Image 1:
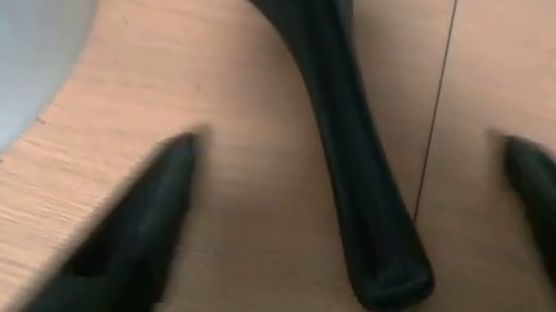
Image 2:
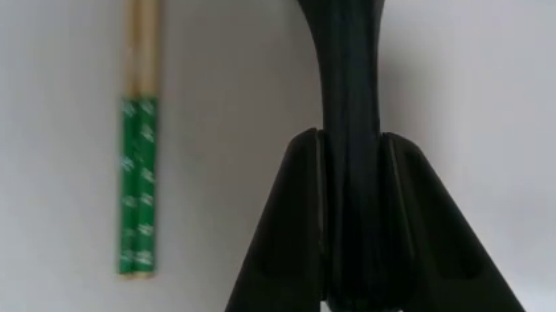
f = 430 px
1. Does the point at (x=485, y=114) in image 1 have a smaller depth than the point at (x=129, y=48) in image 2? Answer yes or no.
yes
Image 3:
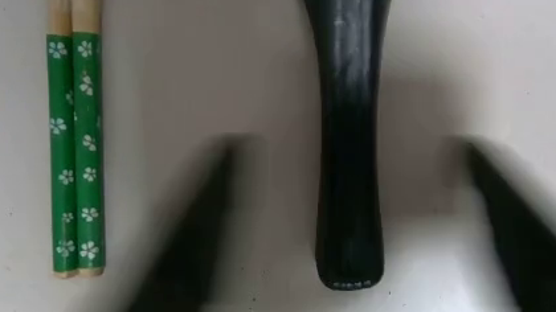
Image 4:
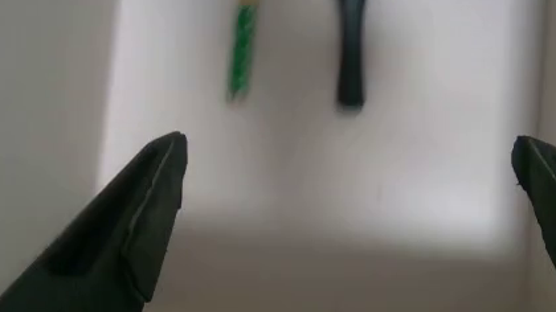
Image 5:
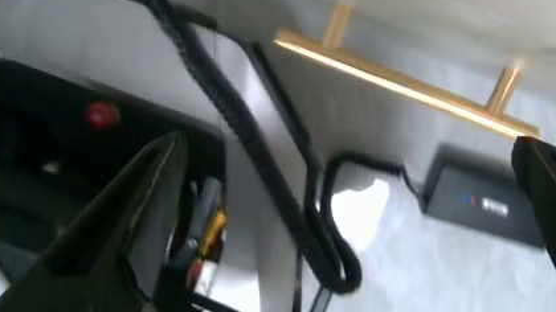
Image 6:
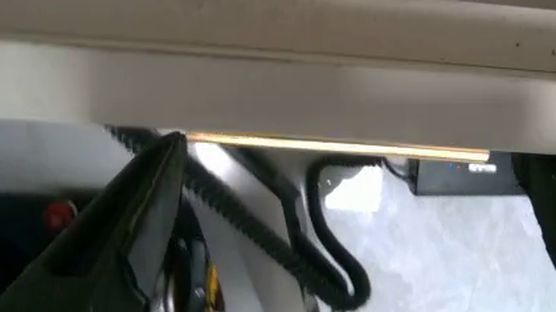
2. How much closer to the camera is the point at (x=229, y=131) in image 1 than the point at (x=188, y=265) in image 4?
16 centimetres
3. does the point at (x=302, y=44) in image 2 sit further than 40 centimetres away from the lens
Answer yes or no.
no
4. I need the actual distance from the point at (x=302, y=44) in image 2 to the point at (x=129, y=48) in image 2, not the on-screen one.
7 centimetres
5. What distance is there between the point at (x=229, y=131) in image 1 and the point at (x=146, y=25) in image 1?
6 centimetres
